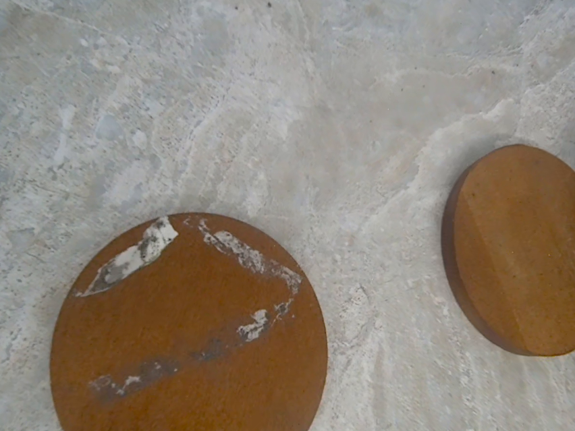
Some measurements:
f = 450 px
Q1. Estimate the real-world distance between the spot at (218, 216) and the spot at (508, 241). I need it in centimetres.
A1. 15.3cm

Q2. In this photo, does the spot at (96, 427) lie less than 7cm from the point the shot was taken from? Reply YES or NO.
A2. NO

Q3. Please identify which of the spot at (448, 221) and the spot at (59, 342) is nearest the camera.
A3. the spot at (59, 342)

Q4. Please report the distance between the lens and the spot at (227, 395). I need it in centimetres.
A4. 18.1cm

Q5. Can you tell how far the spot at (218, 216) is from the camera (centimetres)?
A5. 19.9cm

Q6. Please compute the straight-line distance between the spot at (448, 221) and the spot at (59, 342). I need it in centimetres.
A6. 18.5cm

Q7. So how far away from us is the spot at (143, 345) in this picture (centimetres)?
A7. 17.7cm

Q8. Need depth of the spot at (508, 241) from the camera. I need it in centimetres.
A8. 23.7cm

